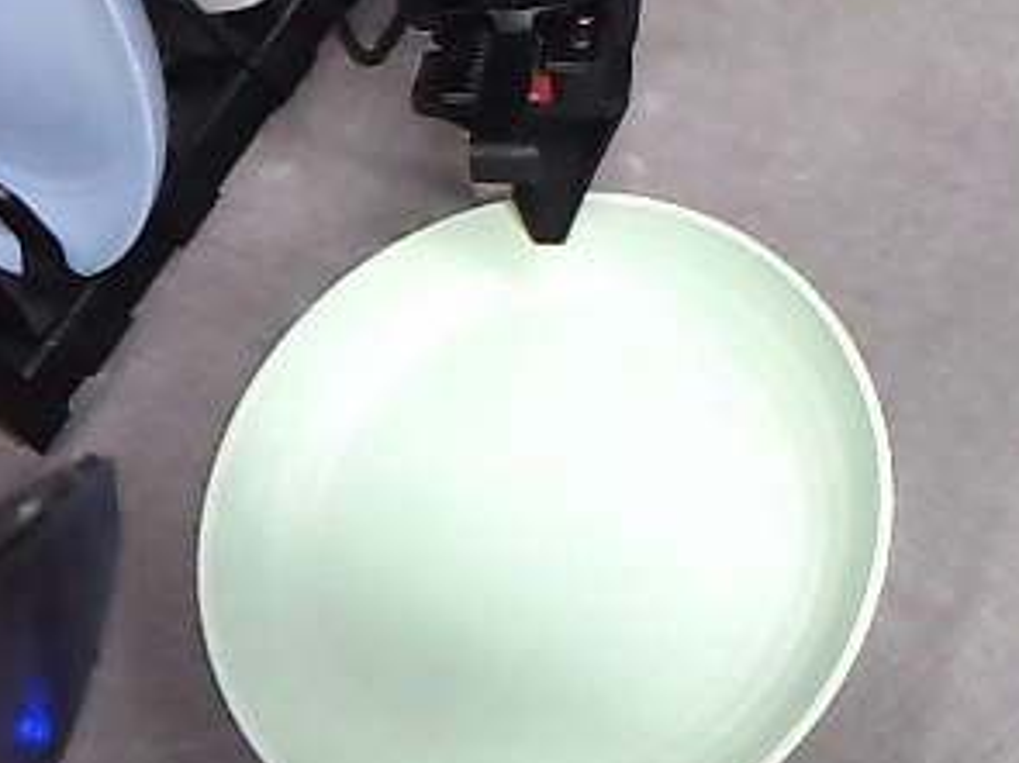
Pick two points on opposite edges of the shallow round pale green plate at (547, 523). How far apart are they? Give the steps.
True size ≈ 20.0 cm
Edge pixels: (202, 536), (886, 536)
Size in the image = 886 - 202 = 684 px
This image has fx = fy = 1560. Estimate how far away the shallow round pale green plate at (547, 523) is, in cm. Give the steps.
Depth = focal length · true size / size in the image = 1560 · 20.0 / 684 = 45.6 cm
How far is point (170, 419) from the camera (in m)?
0.513
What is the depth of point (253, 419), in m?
0.481
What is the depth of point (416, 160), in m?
0.549
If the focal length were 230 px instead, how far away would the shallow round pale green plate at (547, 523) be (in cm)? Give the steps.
Depth = focal length · true size / size in the image = 230 · 20.0 / 684 = 6.7 cm
